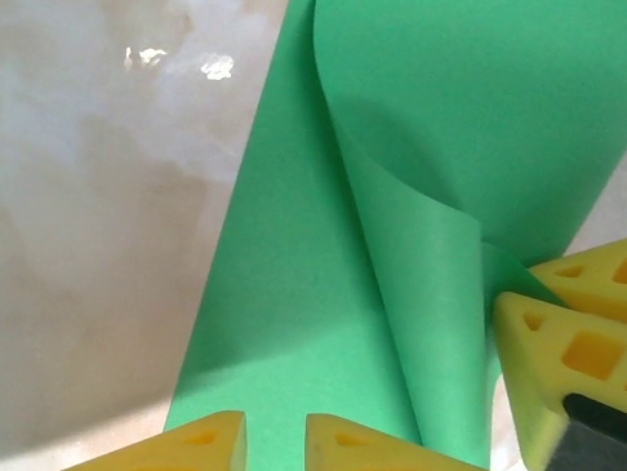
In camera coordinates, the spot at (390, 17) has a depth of 0.093m.
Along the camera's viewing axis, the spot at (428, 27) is 0.098m out.
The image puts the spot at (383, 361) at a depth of 0.122m.
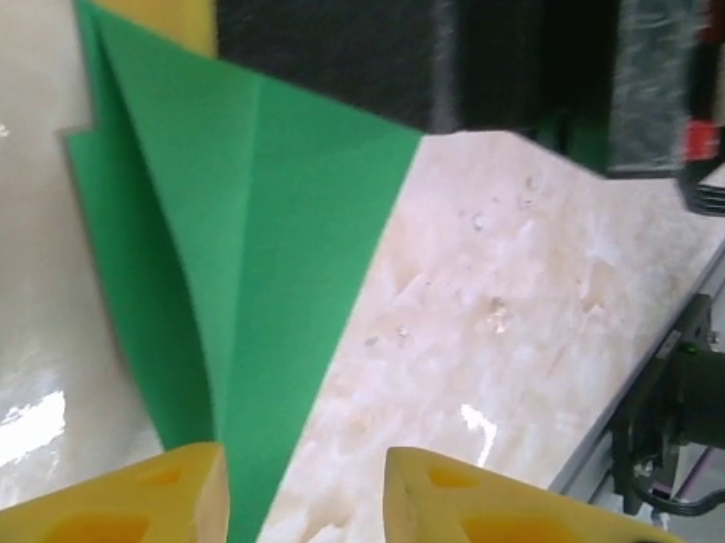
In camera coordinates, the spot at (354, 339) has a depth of 0.183m.
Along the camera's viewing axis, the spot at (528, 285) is 0.270m out.
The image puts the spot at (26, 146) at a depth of 0.104m.
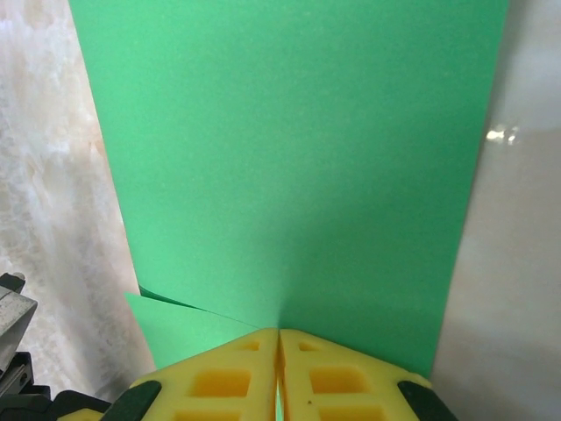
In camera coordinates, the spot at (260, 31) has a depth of 0.075m.
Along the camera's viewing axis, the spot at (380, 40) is 0.060m out.
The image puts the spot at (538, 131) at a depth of 0.051m.
